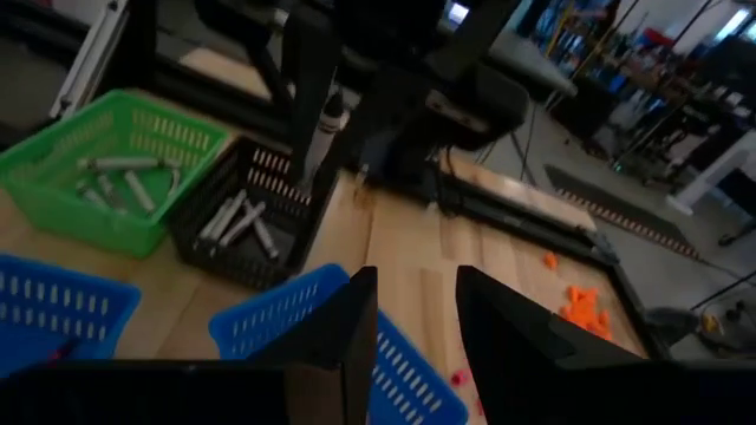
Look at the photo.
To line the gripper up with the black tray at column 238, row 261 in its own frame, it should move 0.124 m to the left and 0.085 m down.
